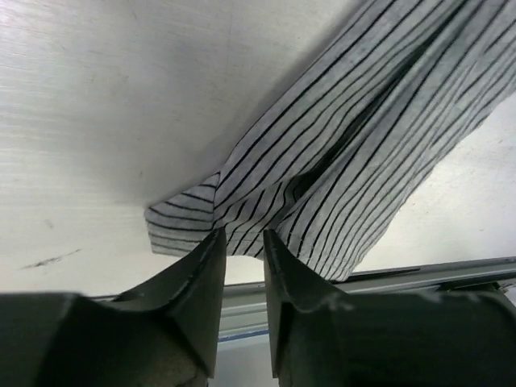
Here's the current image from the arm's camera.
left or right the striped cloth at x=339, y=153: right
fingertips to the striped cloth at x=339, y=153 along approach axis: 0.032m
